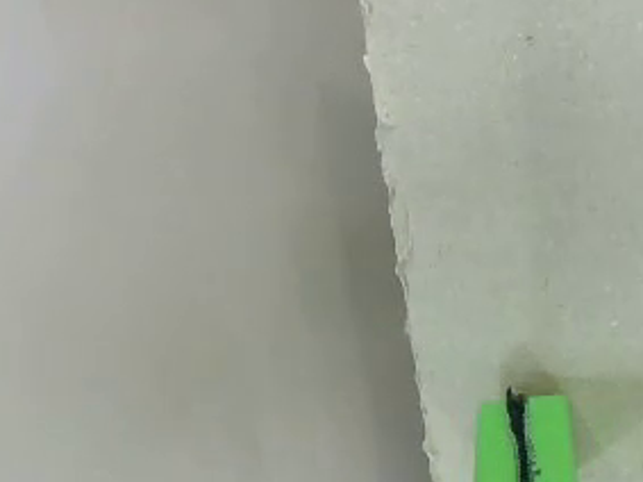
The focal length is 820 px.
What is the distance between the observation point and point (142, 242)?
0.834 ft

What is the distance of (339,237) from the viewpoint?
23.9 cm

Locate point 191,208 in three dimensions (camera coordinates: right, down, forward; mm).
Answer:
(-39, -10, 246)

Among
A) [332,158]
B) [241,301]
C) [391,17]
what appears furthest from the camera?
[241,301]

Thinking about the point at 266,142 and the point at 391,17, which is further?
the point at 266,142

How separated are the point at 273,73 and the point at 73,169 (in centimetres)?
7.3

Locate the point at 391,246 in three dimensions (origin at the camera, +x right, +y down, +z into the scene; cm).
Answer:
(2.0, 0.2, 23.6)

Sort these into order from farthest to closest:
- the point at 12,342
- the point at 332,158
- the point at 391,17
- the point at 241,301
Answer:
the point at 12,342 > the point at 241,301 > the point at 332,158 > the point at 391,17

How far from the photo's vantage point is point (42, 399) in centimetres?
28.9

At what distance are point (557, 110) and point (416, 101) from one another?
0.081 feet

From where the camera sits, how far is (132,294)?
26.2cm

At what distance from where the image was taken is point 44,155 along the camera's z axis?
0.251 metres

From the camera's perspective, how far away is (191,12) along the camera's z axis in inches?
8.82

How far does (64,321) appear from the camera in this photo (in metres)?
0.273

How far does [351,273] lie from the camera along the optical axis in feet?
0.794

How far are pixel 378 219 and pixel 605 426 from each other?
0.103 meters

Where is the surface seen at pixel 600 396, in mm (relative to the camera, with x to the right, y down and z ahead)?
(51, 29, 145)

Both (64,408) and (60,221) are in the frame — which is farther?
(64,408)

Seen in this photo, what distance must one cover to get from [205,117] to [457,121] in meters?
0.112

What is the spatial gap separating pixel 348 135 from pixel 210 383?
0.319 feet

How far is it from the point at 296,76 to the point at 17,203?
0.106 m

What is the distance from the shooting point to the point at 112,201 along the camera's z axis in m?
0.251

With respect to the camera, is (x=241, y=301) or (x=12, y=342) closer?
(x=241, y=301)
